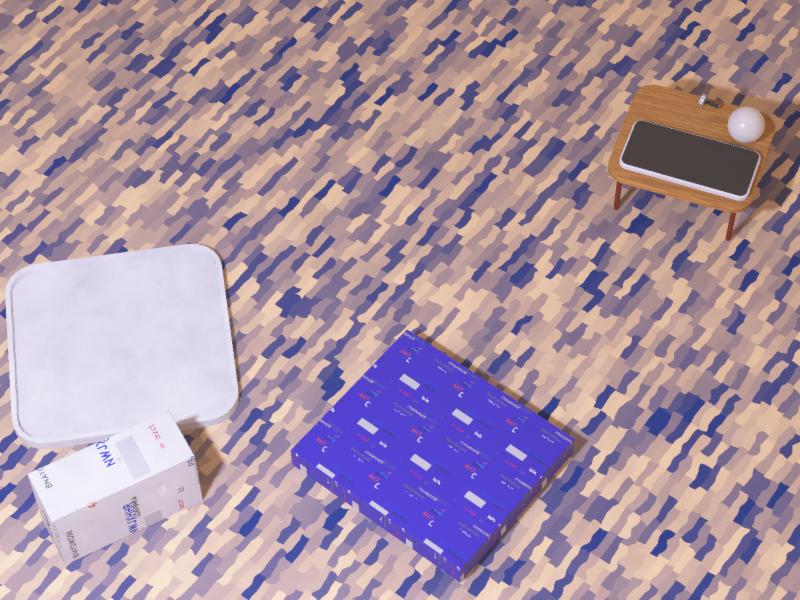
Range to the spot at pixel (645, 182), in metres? 2.30
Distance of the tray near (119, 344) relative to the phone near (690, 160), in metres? 0.69
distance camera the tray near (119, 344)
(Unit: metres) 2.26
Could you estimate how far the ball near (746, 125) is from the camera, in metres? 2.30
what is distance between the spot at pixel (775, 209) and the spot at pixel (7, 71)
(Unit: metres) 0.97
